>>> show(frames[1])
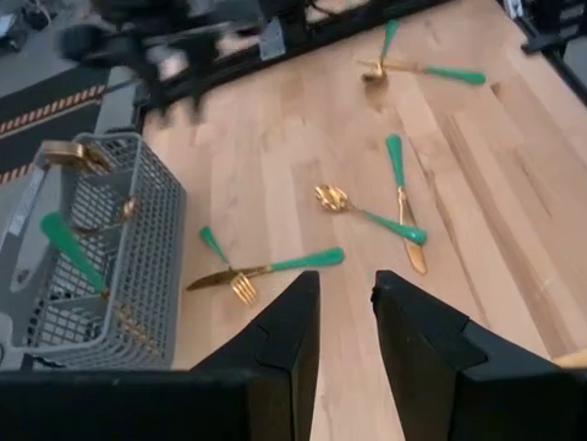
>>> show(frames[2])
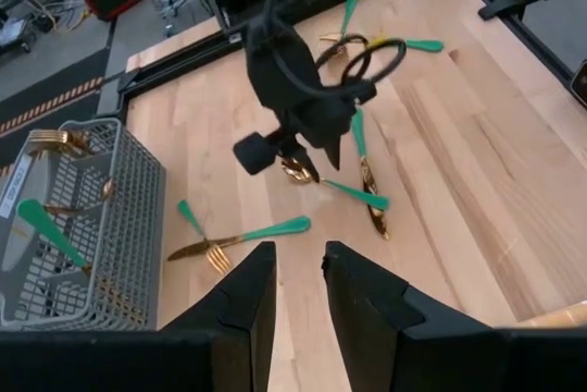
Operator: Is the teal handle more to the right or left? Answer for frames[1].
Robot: left
